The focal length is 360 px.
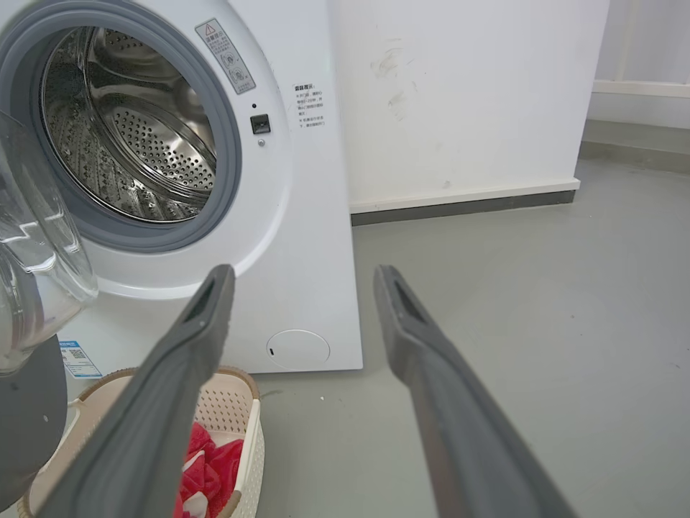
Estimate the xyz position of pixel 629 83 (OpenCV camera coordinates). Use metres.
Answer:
(1.000, -0.619, 1.344)

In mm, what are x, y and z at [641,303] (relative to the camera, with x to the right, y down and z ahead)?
(612, 92, 804)

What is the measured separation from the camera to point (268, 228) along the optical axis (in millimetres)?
510

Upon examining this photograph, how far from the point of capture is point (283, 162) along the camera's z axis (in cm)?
45.5

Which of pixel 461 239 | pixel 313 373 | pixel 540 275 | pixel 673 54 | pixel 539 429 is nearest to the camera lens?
pixel 539 429

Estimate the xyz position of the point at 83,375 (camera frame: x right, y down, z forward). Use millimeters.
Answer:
(-553, 249, 682)

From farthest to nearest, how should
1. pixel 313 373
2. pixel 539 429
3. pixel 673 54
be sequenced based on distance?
pixel 673 54 → pixel 313 373 → pixel 539 429

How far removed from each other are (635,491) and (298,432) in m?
0.488

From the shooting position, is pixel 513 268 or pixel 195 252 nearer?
pixel 195 252

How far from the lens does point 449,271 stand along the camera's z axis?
94.6 centimetres

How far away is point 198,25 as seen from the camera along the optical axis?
1.207 feet

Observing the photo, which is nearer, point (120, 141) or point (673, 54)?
point (120, 141)

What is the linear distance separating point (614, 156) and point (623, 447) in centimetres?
119.3

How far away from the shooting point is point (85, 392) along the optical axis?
0.506m

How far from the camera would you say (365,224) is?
1179mm

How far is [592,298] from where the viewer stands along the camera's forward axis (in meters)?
0.825

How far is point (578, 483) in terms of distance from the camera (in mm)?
530

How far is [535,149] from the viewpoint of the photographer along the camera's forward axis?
1.063m

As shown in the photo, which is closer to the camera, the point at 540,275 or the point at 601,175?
the point at 540,275

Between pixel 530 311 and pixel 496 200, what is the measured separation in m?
0.436

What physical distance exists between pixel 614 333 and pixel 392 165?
2.126 ft

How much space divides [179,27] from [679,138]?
64.82 inches

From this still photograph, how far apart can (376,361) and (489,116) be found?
0.728 meters
